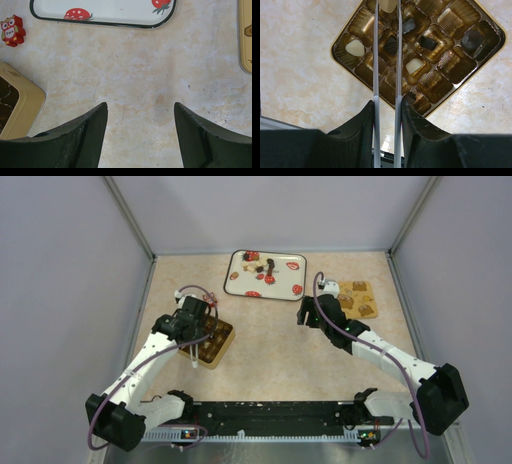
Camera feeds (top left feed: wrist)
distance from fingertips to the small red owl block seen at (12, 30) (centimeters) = 42.3
